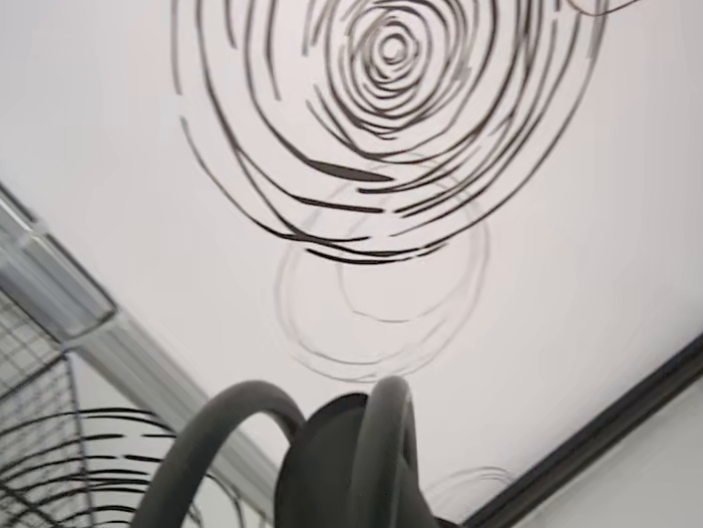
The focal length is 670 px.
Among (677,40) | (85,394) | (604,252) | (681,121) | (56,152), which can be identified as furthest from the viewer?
(604,252)

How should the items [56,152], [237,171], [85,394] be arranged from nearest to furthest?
[56,152] < [237,171] < [85,394]

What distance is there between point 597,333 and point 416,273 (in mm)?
267

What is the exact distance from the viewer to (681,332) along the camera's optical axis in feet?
2.625

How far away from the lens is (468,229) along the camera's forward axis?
1.876 feet

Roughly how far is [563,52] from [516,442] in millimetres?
417

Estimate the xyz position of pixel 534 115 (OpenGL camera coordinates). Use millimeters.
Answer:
(145, 107, -544)

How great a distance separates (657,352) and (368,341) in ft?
1.354

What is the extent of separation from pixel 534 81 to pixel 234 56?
0.237 metres

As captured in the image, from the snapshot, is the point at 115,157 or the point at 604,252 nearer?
the point at 115,157

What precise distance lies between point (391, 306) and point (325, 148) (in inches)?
6.17

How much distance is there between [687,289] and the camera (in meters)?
0.759

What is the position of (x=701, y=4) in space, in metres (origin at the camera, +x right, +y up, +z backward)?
(0.283, 0.193, -0.562)

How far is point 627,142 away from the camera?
60.3 cm

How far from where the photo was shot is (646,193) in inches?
25.46

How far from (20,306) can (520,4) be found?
38.5 cm

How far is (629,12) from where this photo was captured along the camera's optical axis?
0.536m

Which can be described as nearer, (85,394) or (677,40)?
(85,394)

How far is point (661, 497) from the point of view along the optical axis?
0.745 meters

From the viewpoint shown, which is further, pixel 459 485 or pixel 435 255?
pixel 459 485

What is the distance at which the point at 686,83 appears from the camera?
0.598 m

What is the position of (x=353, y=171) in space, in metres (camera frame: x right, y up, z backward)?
(0.002, 0.061, -0.499)

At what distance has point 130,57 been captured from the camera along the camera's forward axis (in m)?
0.400
